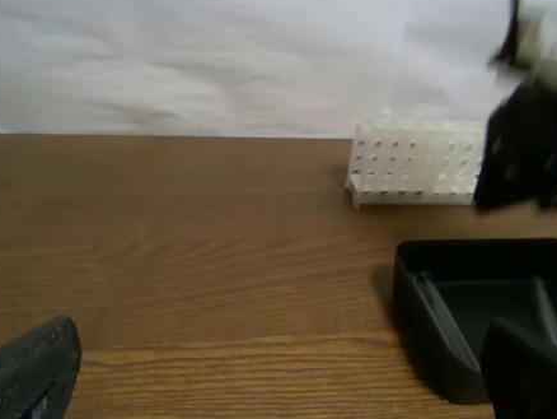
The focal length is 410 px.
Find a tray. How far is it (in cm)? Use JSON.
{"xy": [438, 330], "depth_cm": 28.1}
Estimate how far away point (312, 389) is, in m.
0.277
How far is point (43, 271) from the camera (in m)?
0.352
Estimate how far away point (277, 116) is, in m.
0.632
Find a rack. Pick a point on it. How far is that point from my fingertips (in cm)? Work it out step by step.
Where the fingertips would meet: pixel (279, 343), depth: about 9.7 cm
Rack: pixel (413, 163), depth: about 48.3 cm
Ahead = object depth - fingertip depth = 48.3 - 9.7 = 38.6 cm
Right of the fingertips: about 15.9 cm
Down from the fingertips: about -6.8 cm
Straight-line distance = sqrt(ahead^2 + right^2 + down^2) = sqrt(38.6^2 + 15.9^2 + (-6.8)^2) = 42.3 cm
